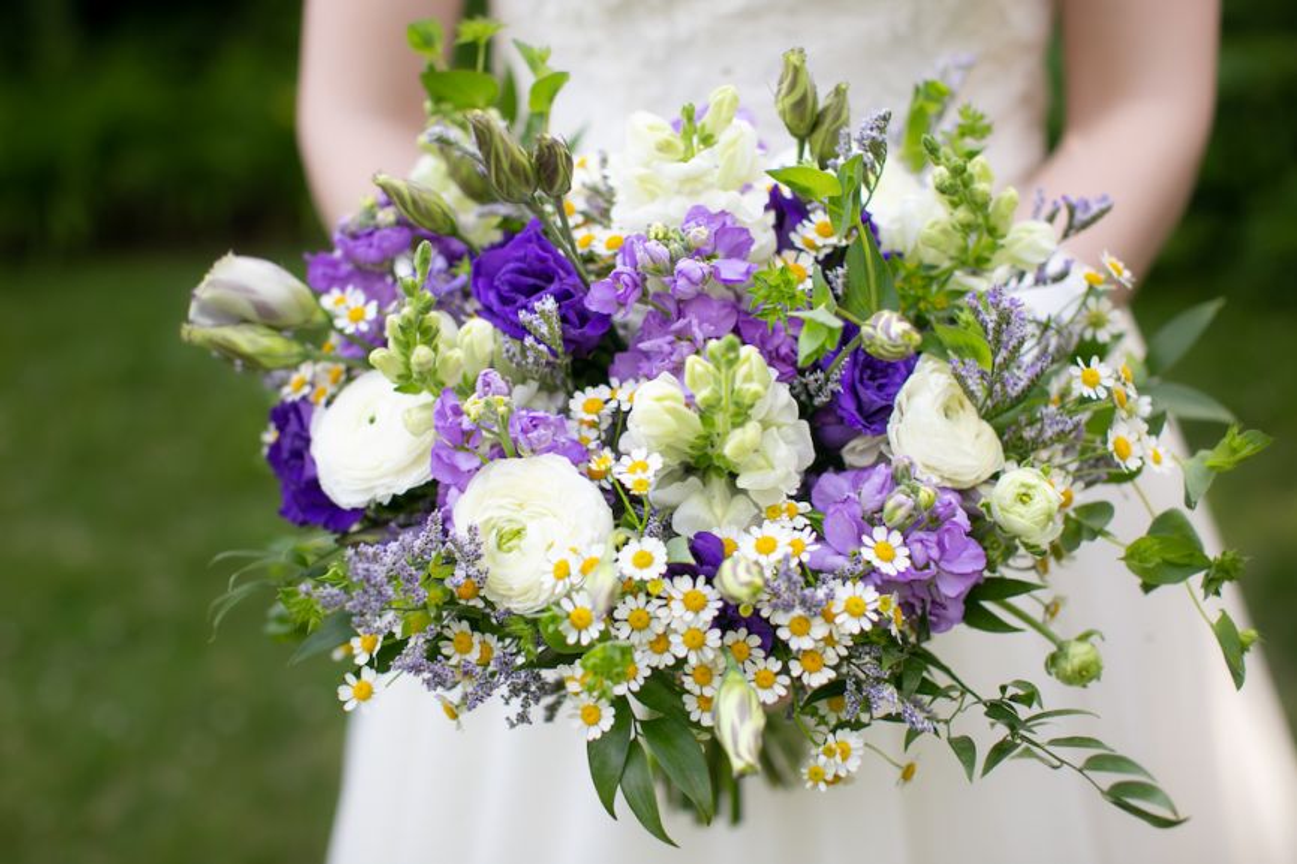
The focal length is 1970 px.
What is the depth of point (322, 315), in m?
0.778
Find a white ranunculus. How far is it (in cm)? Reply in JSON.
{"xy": [530, 524], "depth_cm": 67.7}
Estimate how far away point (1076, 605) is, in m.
0.949
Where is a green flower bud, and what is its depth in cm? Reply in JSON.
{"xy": [253, 297], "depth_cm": 75.5}
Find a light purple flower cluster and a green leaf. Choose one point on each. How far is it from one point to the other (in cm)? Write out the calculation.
Light purple flower cluster: pixel (923, 541), depth ≈ 67.2 cm
Green leaf: pixel (610, 755), depth ≈ 69.4 cm
Offset across the image ≈ 13.2 cm
Depth offset = 69.4 - 67.2 = 2.2 cm
Distance = sqrt(offset across the image^2 + depth offset^2) = sqrt(13.2^2 + 2.2^2) = 13.4 cm
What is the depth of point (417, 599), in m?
0.676
